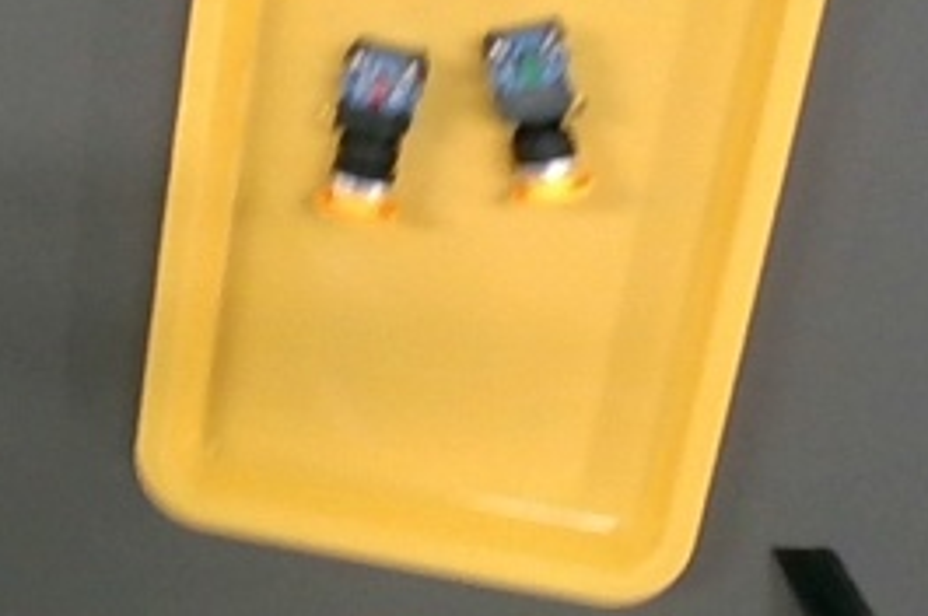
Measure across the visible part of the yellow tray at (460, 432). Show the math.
Physical size ≈ 26.5 cm
Edges: (175, 159), (760, 267)
Size in the image = √((760 - 175)² + (267 - 159)²) = 595 px
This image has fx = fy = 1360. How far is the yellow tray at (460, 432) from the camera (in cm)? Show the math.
Distance = focal length · physical size / size in the image = 1360 · 26.5 / 595 = 60.6 cm
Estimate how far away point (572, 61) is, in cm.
61.4
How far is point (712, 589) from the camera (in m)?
0.666
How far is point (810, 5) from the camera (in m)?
0.576
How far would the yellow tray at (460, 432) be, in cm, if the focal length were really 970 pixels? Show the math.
Distance = focal length · physical size / size in the image = 970 · 26.5 / 595 = 43.2 cm
